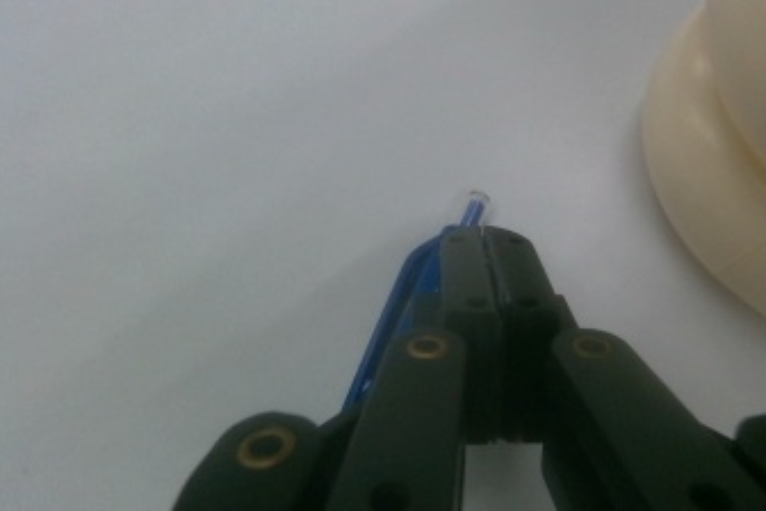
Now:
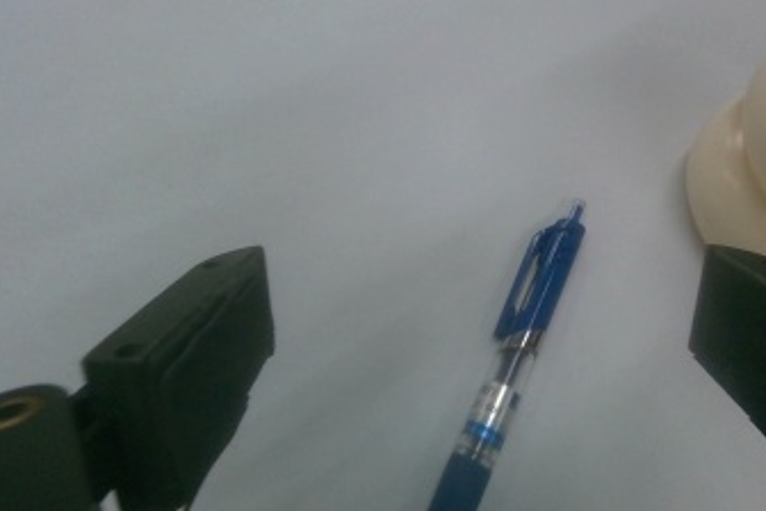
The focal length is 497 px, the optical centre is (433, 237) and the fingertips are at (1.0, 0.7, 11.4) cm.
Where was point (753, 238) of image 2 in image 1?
[744, 223]
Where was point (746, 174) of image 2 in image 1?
[722, 118]
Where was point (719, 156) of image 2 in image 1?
[685, 93]
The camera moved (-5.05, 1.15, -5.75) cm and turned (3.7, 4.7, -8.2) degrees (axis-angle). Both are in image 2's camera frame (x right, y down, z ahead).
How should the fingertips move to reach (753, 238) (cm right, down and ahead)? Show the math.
In image 1: (744, 223)
Lens distortion: small
Without the rotation = (744, 223) rotated by (-3.7, -4.7, 8.2) degrees = (688, 295)
Disparity in x = 688 - 753 = -65 px
Pixels from centre = 688 - 433 = 255 px
Depth = (focal length * move right - pixels from centre * move ahead) / disparity = (497 * (-5.05) - 255 * (-5.75)) / (-65) = (-2509.85 - (-1466.25)) / (-65) = -1043.6 / (-65) = 16.1 cm
Right of the camera = (x - centre x) * depth / focal length = (753 - 433) * 16.1 / 497 = 10.4 cm
Down from the camera = (y - centre y) * depth / focal length = (238 - 237) * 16.1 / 497 = 0.0 cm
From the fingertips = (right, down, depth) - fingertips = (10.4, 0.0, 16.1) - (1.0, 0.7, 11.4) = (9.4, -0.7, 4.7) cm
Between the fingers? no
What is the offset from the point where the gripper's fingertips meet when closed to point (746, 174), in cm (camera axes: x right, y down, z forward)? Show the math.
In image 1: (722, 118)
Lens distortion: small
Without the rotation = (722, 118) rotated by (-3.7, -4.7, 8.2) degrees = (678, 193)
Disparity in x = 678 - 746 = -68 px
Pixels from centre = 678 - 433 = 245 px
Depth = (focal length * move right - pixels from centre * move ahead) / disparity = (497 * (-5.05) - 245 * (-5.75)) / (-68) = (-2509.85 - (-1408.75)) / (-68) = -1101.1 / (-68) = 16.2 cm
Right of the camera = (x - centre x) * depth / focal length = (746 - 433) * 16.2 / 497 = 10.2 cm
Down from the camera = (y - centre y) * depth / focal length = (174 - 237) * 16.2 / 497 = -2.1 cm
From the fingertips = (right, down, depth) - fingertips = (10.2, -2.1, 16.2) - (1.0, 0.7, 11.4) = (9.2, -2.8, 4.8) cm
Between the fingers? no
